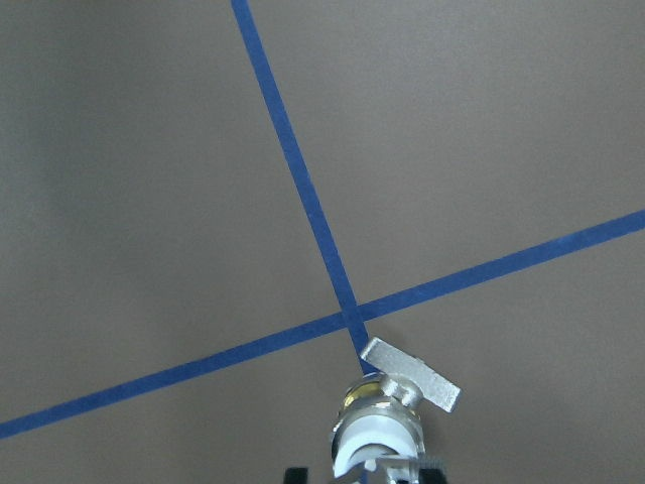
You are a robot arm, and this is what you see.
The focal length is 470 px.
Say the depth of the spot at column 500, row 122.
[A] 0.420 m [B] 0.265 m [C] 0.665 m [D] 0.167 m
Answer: B
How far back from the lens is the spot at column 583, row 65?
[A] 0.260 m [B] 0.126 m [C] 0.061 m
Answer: A
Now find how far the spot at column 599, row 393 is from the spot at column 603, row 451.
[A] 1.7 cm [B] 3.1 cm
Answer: B
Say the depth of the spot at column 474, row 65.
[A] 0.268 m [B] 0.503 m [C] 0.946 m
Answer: A
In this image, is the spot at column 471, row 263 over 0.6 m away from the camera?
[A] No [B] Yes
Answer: A
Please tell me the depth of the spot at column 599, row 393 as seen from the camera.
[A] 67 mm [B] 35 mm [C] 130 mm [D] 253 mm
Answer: D
